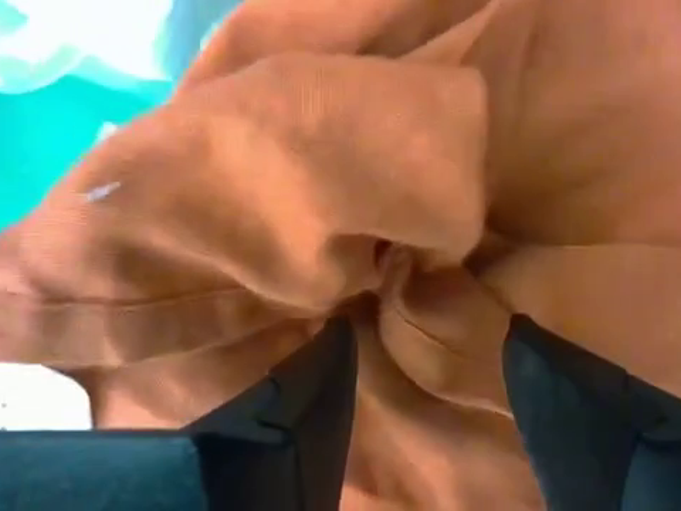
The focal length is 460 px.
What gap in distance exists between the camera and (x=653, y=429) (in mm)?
53

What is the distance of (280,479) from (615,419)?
44mm

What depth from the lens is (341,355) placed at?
0.276 feet

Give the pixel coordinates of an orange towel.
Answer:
(353, 185)

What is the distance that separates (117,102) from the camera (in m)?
0.297

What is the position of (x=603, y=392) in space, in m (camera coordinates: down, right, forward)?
(0.020, 0.039, 0.064)

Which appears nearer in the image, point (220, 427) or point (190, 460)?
point (190, 460)

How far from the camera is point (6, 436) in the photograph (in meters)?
0.038

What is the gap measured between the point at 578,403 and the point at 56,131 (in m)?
0.336

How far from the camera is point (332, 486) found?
0.260 feet

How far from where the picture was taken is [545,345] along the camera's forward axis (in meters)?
0.083

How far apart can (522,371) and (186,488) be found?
0.071 meters

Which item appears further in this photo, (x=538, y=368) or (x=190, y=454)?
(x=538, y=368)

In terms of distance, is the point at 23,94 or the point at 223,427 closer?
the point at 223,427

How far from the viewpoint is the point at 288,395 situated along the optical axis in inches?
2.67

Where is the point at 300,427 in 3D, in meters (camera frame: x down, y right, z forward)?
(0.022, -0.005, 0.060)

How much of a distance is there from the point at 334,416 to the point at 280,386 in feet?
0.043

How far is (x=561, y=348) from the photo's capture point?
0.265 ft
